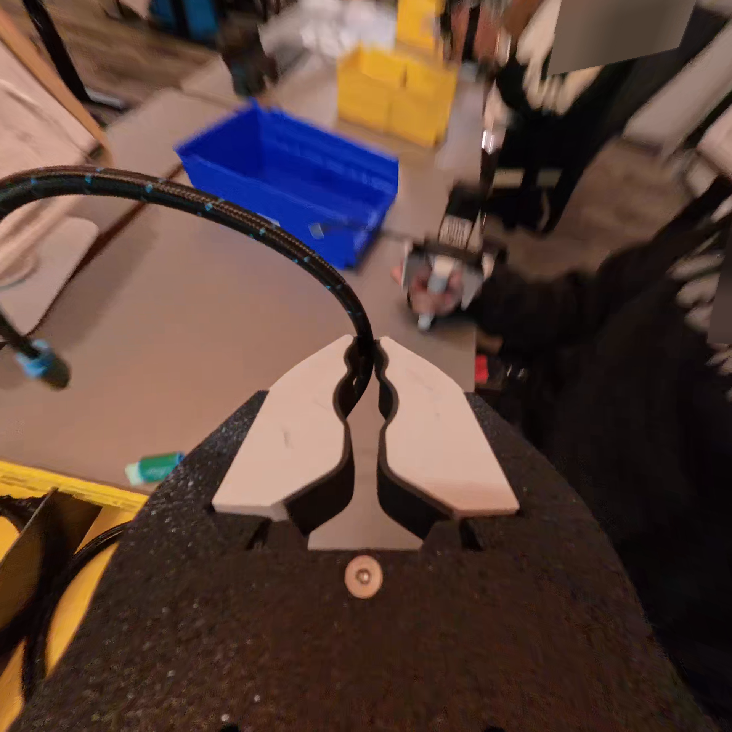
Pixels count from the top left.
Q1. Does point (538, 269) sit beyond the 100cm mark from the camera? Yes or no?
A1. yes

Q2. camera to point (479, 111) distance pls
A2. 95.8cm

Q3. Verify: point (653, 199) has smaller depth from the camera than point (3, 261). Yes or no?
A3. no

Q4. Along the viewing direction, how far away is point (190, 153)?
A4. 46.1cm

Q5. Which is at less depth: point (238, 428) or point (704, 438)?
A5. point (238, 428)

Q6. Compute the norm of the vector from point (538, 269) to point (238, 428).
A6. 211.4cm

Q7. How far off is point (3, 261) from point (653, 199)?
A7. 379.4cm

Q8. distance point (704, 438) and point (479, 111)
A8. 108.7cm

